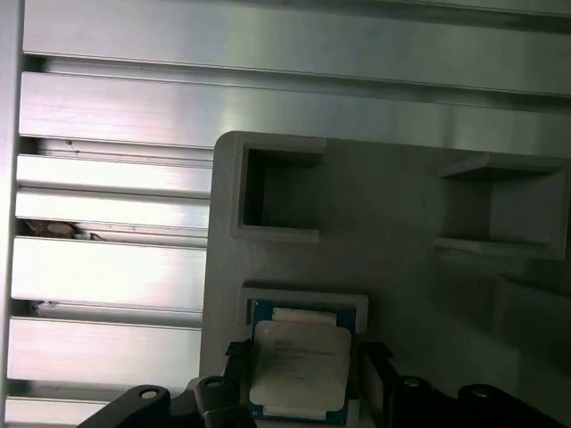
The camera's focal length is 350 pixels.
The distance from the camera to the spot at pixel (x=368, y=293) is 16.9 centimeters.
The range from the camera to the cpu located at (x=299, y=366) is 15.3 centimeters.
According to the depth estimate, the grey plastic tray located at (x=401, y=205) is 16.8 centimeters from the camera.
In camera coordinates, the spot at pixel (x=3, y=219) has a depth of 17.0 centimeters.
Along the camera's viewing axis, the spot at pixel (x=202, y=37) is 17.0 centimeters out.
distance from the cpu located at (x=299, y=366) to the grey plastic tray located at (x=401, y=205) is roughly 8.7 centimeters
